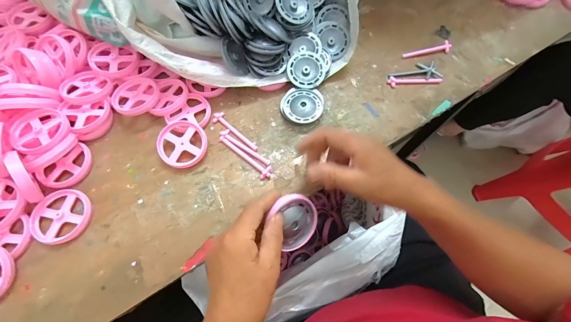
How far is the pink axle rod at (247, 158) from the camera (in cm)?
35.2
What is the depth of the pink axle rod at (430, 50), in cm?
42.7
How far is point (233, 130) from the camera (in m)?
0.367
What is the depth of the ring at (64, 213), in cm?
31.0
